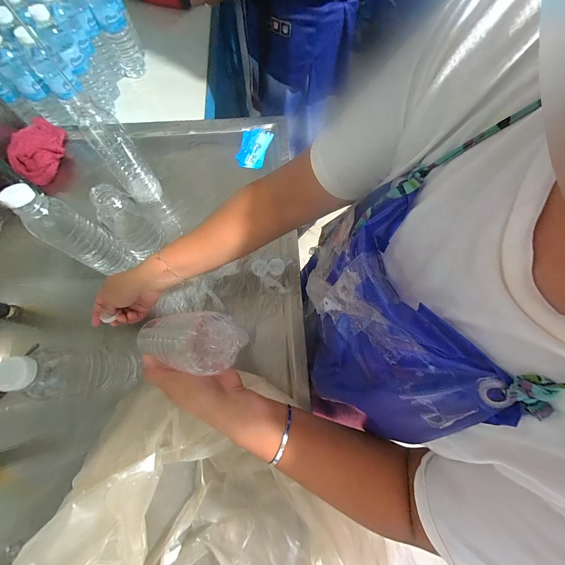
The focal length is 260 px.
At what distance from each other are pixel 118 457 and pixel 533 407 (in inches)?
16.77

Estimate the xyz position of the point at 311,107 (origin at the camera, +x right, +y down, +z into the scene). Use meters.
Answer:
(0.086, -0.512, 0.759)

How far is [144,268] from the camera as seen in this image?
0.363m

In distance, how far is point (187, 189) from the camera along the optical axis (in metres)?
0.568

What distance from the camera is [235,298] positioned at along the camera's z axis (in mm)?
482

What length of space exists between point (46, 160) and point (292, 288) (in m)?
0.584

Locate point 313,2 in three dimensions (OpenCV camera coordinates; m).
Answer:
(0.066, -0.591, 0.547)

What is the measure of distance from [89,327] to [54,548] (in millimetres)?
392

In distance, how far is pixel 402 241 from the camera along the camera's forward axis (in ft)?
0.698

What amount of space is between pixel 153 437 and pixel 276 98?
0.841 metres

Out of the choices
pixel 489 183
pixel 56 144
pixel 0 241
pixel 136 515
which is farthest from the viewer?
pixel 56 144

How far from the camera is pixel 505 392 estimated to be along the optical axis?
140 millimetres

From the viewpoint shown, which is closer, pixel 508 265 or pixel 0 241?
pixel 508 265

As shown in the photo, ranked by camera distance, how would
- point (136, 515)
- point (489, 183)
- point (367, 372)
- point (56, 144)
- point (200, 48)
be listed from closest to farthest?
1. point (489, 183)
2. point (367, 372)
3. point (136, 515)
4. point (56, 144)
5. point (200, 48)

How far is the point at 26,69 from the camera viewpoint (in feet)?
1.687

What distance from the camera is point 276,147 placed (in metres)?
0.593

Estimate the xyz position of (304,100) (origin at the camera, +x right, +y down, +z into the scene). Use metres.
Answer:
(0.061, -0.515, 0.732)

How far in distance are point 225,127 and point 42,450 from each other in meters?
0.755

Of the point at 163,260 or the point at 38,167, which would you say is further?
the point at 38,167

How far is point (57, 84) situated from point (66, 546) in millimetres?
768

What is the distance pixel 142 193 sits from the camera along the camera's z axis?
1.675ft

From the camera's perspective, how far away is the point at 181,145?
0.590 meters

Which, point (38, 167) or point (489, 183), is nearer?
point (489, 183)
